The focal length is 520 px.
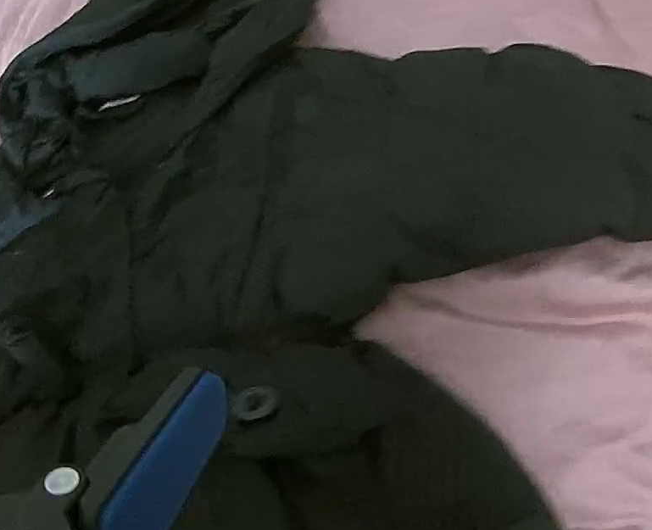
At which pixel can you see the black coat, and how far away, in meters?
(250, 187), 0.441 meters

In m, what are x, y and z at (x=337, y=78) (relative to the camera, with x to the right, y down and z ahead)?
(0.006, -0.171, 0.456)

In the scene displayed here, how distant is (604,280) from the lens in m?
0.353

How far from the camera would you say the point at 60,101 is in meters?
0.526

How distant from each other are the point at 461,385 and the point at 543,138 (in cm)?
19.8

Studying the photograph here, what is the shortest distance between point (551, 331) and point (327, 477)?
0.193 m

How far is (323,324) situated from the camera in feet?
1.251

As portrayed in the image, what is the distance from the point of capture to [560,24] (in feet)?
1.519

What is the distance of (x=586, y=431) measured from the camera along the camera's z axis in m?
0.317

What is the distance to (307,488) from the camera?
0.318m

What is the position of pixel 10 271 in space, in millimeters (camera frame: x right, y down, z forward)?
(-306, 14, 429)

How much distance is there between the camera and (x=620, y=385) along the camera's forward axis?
1.053ft

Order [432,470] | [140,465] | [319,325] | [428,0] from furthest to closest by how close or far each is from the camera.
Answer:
1. [428,0]
2. [319,325]
3. [432,470]
4. [140,465]

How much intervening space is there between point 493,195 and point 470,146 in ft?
0.157

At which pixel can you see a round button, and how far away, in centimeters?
(257, 401), 33.2 centimeters

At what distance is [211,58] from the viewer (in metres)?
0.484

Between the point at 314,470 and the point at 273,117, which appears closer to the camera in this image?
the point at 314,470

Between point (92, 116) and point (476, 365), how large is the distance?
1.570 feet

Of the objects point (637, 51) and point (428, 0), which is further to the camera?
point (428, 0)
